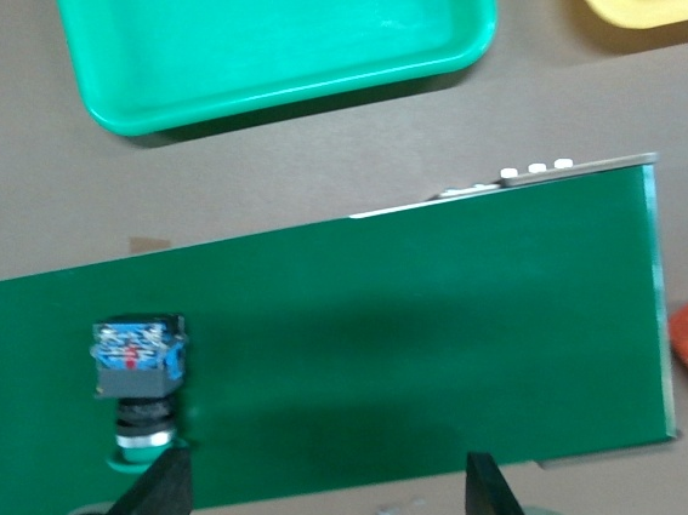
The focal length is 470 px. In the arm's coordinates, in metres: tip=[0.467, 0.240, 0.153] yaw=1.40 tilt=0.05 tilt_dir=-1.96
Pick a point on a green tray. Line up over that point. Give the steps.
Green tray: pixel (168, 63)
Where the gripper would land: (350, 384)
Offset right in the image ≈ -0.121 m
Offset up in the image ≈ 0.195 m
Image right, in the arm's axes = (cos(yaw), sin(yaw)) = (cos(1.40), sin(1.40)) = (0.170, 0.985)
Image up, in the arm's axes = (-sin(yaw), cos(yaw)) = (-0.985, 0.170)
Move = offset right × image right + offset up × image up = -0.121 × (0.170, 0.985) + 0.195 × (-0.985, 0.170) = (-0.213, -0.086) m
Target = tip + move = (0.467, 0.240) + (-0.213, -0.086) = (0.254, 0.154) m
Distance to move = √((-0.213)² + (-0.086)²) = 0.230 m
Lined up to begin with (within 0.02 m)? 0.230 ≥ 0.02, so no
